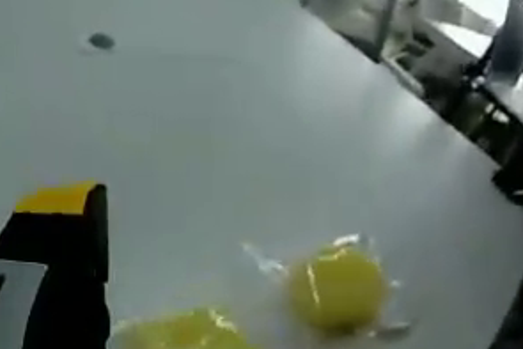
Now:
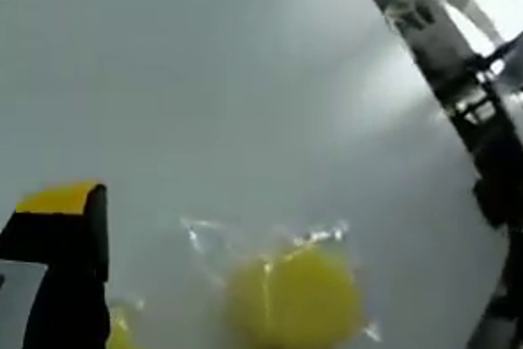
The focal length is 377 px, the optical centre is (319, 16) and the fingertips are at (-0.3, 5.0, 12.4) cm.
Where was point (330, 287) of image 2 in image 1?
[360, 274]
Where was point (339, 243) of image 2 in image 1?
[358, 244]
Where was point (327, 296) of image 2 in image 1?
[358, 281]
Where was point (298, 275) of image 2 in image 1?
[334, 269]
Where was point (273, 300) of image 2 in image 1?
[319, 288]
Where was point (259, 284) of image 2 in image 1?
[307, 278]
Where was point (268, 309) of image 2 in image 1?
[316, 295]
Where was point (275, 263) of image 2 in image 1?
[314, 262]
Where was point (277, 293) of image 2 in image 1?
[320, 283]
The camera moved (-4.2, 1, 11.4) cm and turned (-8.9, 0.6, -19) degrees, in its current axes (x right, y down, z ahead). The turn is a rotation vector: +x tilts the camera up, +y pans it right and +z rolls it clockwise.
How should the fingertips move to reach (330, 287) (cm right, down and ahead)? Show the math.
Same point in image 1: (360, 274)
Lens distortion: large, but it mostly cancels out here
With the camera's turn undone = (360, 274) rotated by (8.9, -0.6, 19) degrees = (283, 195)
Parallax in y = 195 - 287 = -92 px
Pixels from centre = 195 - 16 = 179 px
Depth = (focal length × move down - pixels from centre × move ahead) / parallax = (377 × 1 - 179 × 11.4) / (-92) = (377 - 2040.6) / (-92) = -1663.6 / (-92) = 18.1 cm
Right of the camera ≈ 0.6 cm
Down from the camera ≈ 16.1 cm
From the fingertips = (right, down, depth) - fingertips = (0.6, 16.1, 18.1) - (-0.3, 5.0, 12.4) = (0.9, 11.1, 5.7) cm
If I closed now, would that point be between the fingertips? no
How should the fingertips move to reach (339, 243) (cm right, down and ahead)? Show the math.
Same point in image 1: (358, 244)
Lens distortion: too large to triangulate
Depth ≈ 27.8 cm
Right of the camera ≈ 1.7 cm
Down from the camera ≈ 19.3 cm
From the fingertips = (right, down, depth) - fingertips = (1.7, 19.3, 27.8) - (-0.3, 5.0, 12.4) = (2.0, 14.3, 15.4) cm
If I closed now, would that point be between the fingertips? no
